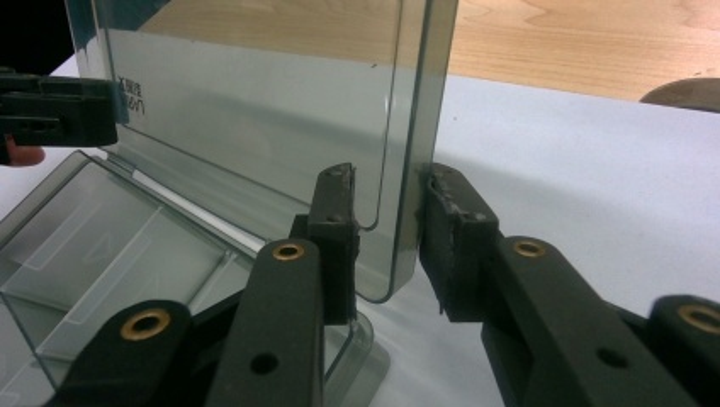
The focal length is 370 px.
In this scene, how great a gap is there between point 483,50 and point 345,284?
0.201 m

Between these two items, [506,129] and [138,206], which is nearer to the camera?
[506,129]

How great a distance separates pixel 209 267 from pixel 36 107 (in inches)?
4.18

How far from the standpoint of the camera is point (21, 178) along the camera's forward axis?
0.298 meters

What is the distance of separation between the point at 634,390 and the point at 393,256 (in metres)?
0.058

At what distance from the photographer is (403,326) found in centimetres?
13.0

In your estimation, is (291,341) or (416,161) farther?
(416,161)

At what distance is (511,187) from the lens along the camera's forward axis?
0.469 ft

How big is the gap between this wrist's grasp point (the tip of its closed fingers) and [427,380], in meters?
0.053

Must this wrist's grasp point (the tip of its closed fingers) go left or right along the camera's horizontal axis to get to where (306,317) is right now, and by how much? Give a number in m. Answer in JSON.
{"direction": "left", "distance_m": 0.017}

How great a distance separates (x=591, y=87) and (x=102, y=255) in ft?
0.832

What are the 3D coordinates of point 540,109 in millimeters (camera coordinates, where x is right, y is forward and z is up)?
(78, 158, 40)

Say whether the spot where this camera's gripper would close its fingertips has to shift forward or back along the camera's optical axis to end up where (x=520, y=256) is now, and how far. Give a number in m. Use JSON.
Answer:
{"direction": "back", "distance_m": 0.043}

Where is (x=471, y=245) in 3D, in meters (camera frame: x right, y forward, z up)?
(0.023, 0.075, -0.009)

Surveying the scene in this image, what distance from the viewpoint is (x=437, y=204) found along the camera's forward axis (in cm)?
8.5

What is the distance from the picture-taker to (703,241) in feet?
0.363

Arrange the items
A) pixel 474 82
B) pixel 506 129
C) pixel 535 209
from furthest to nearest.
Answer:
1. pixel 474 82
2. pixel 506 129
3. pixel 535 209

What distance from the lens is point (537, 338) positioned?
5.5 centimetres

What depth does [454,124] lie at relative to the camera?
0.170 m

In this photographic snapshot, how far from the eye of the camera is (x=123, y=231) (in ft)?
0.593

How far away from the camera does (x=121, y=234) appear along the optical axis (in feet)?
0.592

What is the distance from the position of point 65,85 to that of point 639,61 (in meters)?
0.292

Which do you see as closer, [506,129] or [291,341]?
[291,341]

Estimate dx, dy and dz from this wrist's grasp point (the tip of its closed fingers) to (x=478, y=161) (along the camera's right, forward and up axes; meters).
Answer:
(0.041, 0.042, 0.024)

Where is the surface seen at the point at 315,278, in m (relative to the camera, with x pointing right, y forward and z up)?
(-0.008, 0.064, -0.013)

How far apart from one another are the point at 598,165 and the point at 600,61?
3.45 inches

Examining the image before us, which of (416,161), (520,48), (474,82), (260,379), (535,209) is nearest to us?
(260,379)
